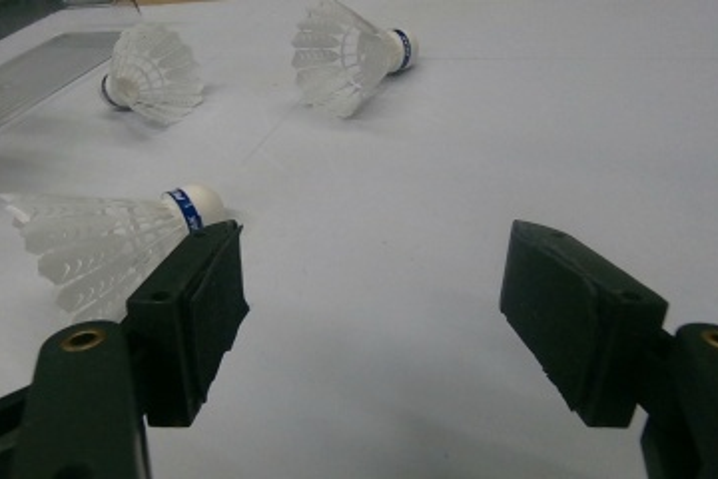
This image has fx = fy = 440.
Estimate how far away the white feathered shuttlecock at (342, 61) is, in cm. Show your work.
True size ≈ 5.7 cm
Opposite edges: (293, 40), (381, 78)
Apparent size = sqrt((381 - 293)^2 + (78 - 40)^2) = 96 px
Distance from the camera = focal length * true size / apparent size = 440 * 5.7 / 96 = 26.1 cm
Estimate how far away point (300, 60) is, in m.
0.261
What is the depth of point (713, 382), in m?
0.056
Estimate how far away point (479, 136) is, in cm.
22.2
